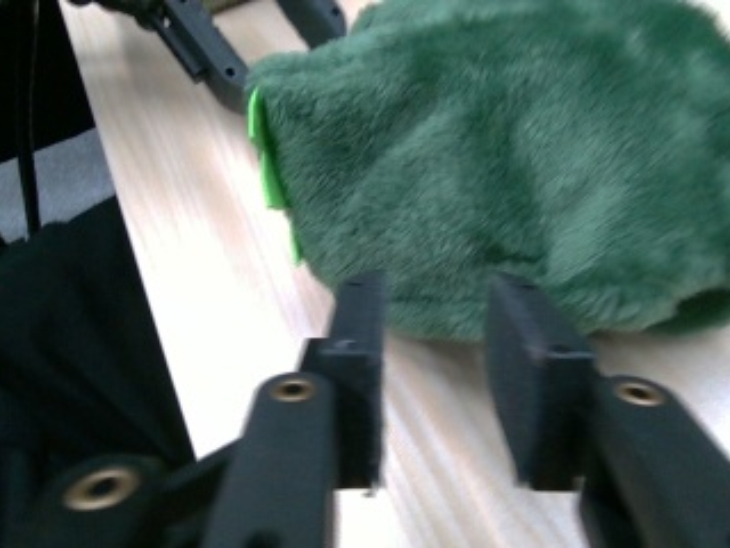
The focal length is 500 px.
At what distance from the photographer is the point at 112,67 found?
12.39 inches

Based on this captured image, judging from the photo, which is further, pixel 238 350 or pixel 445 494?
pixel 238 350

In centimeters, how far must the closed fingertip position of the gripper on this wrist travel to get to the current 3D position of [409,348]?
5.2

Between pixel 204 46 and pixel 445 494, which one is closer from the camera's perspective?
pixel 445 494

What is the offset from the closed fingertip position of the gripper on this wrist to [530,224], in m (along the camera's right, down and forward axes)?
(0.029, -0.019, 0.015)

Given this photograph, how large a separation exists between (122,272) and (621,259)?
291mm

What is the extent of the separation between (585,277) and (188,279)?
0.148 meters

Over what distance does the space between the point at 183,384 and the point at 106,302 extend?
16.7 centimetres

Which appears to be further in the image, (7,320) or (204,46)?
(7,320)

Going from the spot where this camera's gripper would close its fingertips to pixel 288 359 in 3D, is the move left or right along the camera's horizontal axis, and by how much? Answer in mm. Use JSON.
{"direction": "left", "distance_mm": 39}

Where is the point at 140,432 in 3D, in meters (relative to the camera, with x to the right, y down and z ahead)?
(-0.119, 0.084, 0.268)

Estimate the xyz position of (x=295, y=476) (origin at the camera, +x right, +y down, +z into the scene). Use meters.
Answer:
(-0.007, 0.021, 0.052)

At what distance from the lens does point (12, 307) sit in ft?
1.003

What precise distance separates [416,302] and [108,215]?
0.938 feet

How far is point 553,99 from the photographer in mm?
134

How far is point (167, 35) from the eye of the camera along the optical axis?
17.6 centimetres

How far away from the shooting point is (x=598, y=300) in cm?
10.5

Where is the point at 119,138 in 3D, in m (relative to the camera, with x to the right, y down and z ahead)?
(-0.129, -0.071, 0.266)

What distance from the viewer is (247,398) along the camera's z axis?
0.163 meters

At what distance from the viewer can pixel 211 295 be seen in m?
0.190

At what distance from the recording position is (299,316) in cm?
17.7

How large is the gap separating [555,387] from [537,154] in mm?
85

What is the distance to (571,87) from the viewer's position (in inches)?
5.24

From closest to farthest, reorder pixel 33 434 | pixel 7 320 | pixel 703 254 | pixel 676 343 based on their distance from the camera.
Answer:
1. pixel 703 254
2. pixel 676 343
3. pixel 33 434
4. pixel 7 320

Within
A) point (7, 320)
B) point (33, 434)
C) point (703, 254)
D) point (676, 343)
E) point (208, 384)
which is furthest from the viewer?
point (7, 320)

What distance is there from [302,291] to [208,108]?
138 mm

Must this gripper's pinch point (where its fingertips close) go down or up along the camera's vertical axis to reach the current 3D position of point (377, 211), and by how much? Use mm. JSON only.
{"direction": "up", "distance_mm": 22}
